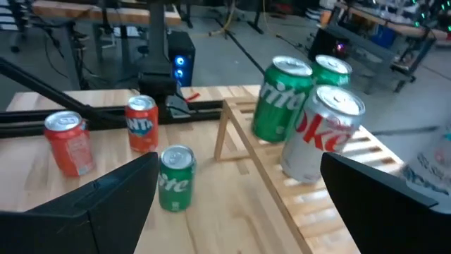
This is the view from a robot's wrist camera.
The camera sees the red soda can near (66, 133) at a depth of 387 millimetres.
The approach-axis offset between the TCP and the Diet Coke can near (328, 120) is 134 millimetres.
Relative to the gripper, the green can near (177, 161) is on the left.
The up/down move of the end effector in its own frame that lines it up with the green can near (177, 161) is 129 millimetres down.
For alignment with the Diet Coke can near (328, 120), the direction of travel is right.
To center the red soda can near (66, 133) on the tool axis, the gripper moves 280 millimetres left and 95 millimetres down.
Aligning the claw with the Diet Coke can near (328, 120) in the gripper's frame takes 100 millimetres right and 25 millimetres down.
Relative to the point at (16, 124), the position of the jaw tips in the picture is lower.
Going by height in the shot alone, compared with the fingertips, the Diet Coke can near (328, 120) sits higher.
